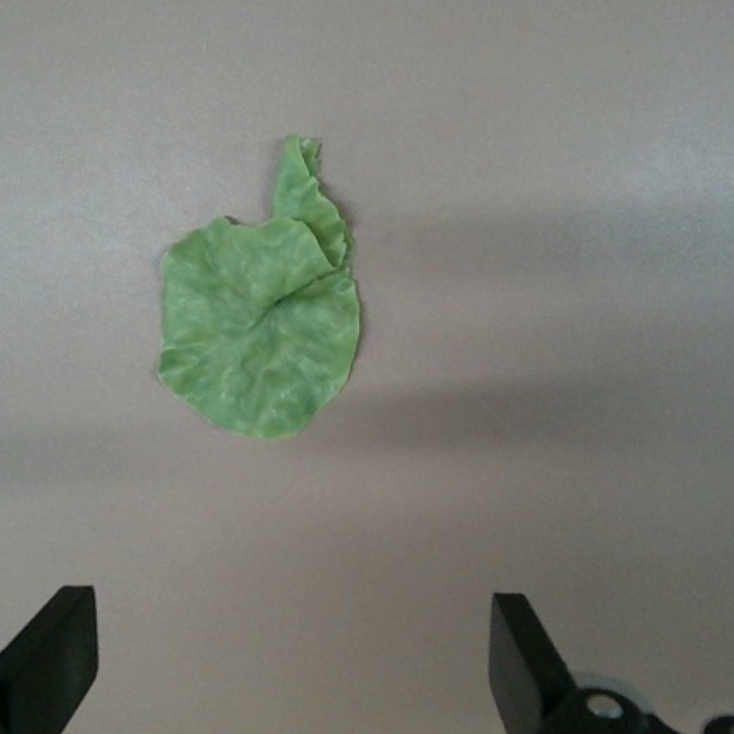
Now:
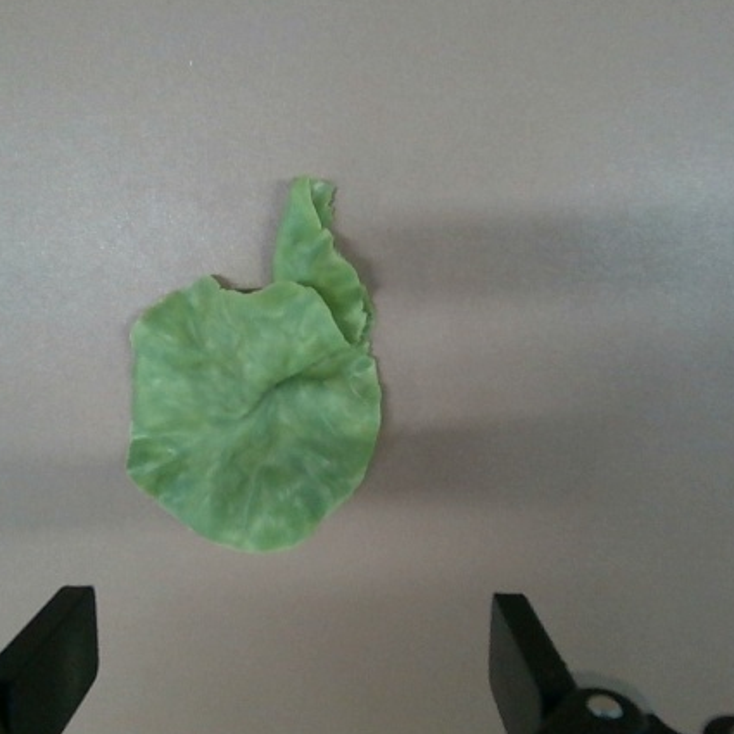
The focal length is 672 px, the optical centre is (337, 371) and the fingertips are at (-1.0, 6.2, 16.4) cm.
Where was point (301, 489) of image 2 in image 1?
[298, 388]
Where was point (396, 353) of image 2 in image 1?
[381, 300]
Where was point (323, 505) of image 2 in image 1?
[316, 401]
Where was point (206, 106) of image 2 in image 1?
[217, 80]
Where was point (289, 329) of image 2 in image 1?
[285, 255]
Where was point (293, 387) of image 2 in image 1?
[290, 305]
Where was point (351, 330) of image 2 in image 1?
[334, 257]
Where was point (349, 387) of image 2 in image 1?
[334, 303]
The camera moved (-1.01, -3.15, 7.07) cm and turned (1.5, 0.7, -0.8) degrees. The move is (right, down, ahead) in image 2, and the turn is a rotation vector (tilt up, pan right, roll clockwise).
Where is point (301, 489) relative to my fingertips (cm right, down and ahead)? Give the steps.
Match in image 1: (298, 388)
Lens distortion: small
Without the rotation = (298, 388) rotated by (-1.5, -0.7, 0.8) degrees = (289, 405)
Shift in y = 405 - 489 = -84 px
Pixels from centre = 405 - 371 = 34 px
Depth = (focal length · move down - pixels from centre · move ahead) / shift = (672 · (-3.15) - 34 · 7.07) / (-84) = (-2116.8 - 240.38) / (-84) = -2357.18 / (-84) = 28.1 cm
Right of the camera = (x - centre x) · depth / focal length = (301 - 337) · 28.1 / 672 = -1.5 cm
Down from the camera = (y - centre y) · depth / focal length = (489 - 371) · 28.1 / 672 = 4.9 cm
From the fingertips = (right, down, depth) - fingertips = (-1.5, 4.9, 28.1) - (-1.0, 6.2, 16.4) = (-0.5, -1.3, 11.7) cm
Would closing now pinch that exact spot? no
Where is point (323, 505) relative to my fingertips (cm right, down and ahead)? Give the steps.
Match in image 1: (316, 401)
Lens distortion: small
Without the rotation = (316, 401) rotated by (-1.5, -0.7, 0.8) degrees = (307, 418)
Shift in y = 418 - 505 = -87 px
Pixels from centre = 418 - 371 = 47 px
Depth = (focal length · move down - pixels from centre · move ahead) / shift = (672 · (-3.15) - 47 · 7.07) / (-87) = (-2116.8 - 332.29) / (-87) = -2449.09 / (-87) = 28.2 cm
Right of the camera = (x - centre x) · depth / focal length = (323 - 337) · 28.2 / 672 = -0.6 cm
Down from the camera = (y - centre y) · depth / focal length = (505 - 371) · 28.2 / 672 = 5.6 cm
From the fingertips = (right, down, depth) - fingertips = (-0.6, 5.6, 28.2) - (-1.0, 6.2, 16.4) = (0.4, -0.6, 11.8) cm
Would closing now pinch that exact spot? no
